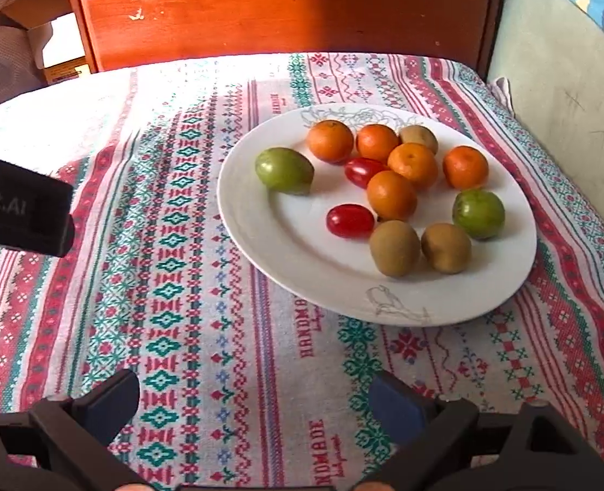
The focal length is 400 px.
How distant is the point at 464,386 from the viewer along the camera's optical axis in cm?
17.3

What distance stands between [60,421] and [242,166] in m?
0.208

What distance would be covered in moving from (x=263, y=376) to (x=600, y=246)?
23.6cm

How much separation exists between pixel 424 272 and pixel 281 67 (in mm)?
265

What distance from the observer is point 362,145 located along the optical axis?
0.265m

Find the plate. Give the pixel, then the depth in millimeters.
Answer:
[259,241], 213 millimeters

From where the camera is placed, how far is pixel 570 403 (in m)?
0.160

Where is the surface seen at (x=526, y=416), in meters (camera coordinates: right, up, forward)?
(0.051, -0.036, 0.074)

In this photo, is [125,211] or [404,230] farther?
[125,211]

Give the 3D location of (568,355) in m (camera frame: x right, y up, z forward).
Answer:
(0.148, -0.055, 0.181)

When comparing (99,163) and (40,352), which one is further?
(99,163)

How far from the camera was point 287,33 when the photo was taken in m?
0.377

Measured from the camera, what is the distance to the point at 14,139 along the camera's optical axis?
12.40 inches

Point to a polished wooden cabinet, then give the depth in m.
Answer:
[286,11], 0.360 m

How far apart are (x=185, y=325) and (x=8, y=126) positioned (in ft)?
1.065

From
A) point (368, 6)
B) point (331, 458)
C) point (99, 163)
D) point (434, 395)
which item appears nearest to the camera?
point (331, 458)

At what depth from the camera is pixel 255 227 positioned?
220 millimetres

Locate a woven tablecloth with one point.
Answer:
(172, 295)

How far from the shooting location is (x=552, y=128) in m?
0.312

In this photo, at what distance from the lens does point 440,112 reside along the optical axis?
1.103ft
